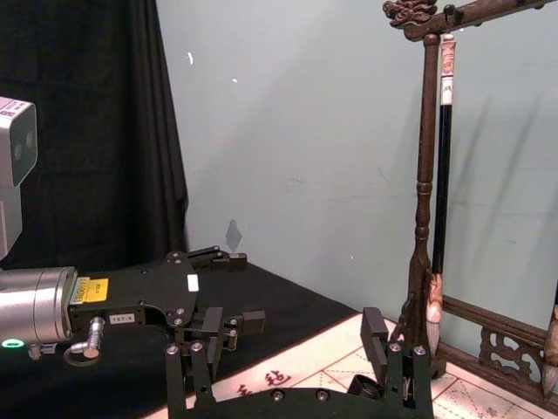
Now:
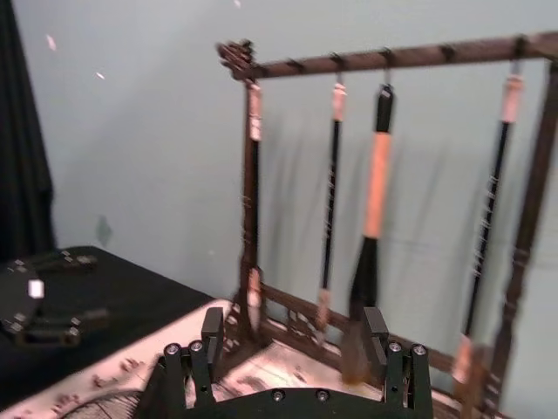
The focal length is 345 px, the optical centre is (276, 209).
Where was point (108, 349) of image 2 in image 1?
[251, 358]
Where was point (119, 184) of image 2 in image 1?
[249, 188]
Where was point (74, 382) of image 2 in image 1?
[220, 392]
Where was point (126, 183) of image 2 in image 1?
[257, 187]
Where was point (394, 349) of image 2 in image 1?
on the gripper
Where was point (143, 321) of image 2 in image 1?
[283, 330]
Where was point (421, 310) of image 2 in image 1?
out of view
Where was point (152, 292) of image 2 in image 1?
[287, 300]
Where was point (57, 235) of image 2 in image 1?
[189, 241]
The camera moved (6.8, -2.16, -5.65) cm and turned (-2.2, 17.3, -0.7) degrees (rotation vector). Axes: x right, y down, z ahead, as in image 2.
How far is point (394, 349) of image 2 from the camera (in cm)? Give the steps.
In image 1: it moves with the camera, so can't triangulate
Estimated depth ~ 13.7 cm
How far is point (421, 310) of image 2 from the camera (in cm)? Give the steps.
In image 1: out of view, so can't triangulate
Estimated depth ~ 38.9 cm
